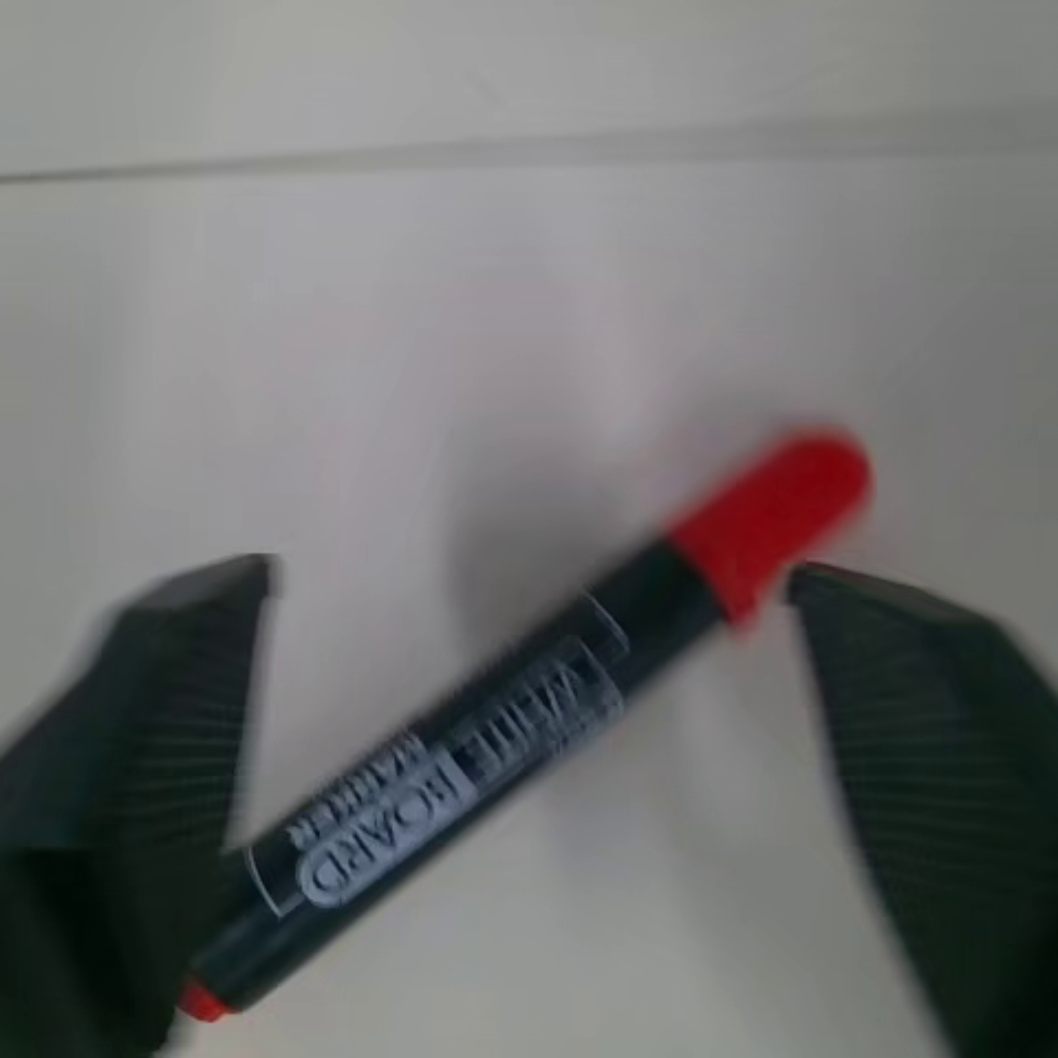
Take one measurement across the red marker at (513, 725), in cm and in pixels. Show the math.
True span: about 1.6 cm
Edges: (475, 677), (548, 770)
Span in the image = sqrt((548 - 475)^2 + (770 - 677)^2) = 118 px
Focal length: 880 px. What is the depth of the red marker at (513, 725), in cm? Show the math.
Distance = focal length * true span / span in the image = 880 * 1.6 / 118 = 11.9 cm
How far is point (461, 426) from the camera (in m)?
0.14
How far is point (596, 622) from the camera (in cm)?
11.8
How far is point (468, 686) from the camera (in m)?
0.12
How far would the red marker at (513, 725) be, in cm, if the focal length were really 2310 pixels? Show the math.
Distance = focal length * true span / span in the image = 2310 * 1.6 / 118 = 31.3 cm
